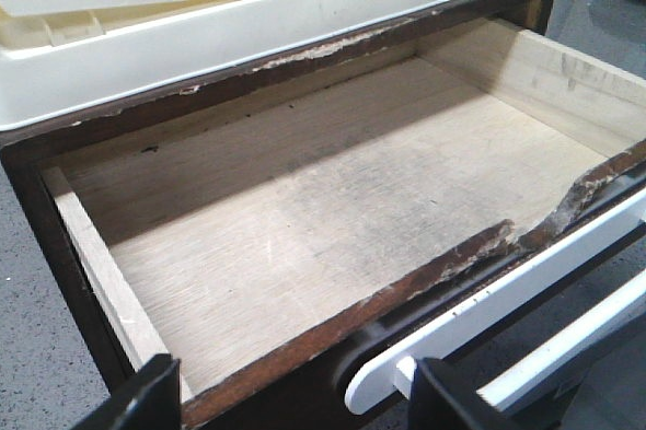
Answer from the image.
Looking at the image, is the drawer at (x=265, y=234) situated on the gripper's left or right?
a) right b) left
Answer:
b
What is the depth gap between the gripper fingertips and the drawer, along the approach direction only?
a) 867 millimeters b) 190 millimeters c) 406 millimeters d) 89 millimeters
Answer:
b
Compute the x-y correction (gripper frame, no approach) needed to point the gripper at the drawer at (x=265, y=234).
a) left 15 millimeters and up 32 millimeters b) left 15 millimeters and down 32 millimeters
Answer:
b
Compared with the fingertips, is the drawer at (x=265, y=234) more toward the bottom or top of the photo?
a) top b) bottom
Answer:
a
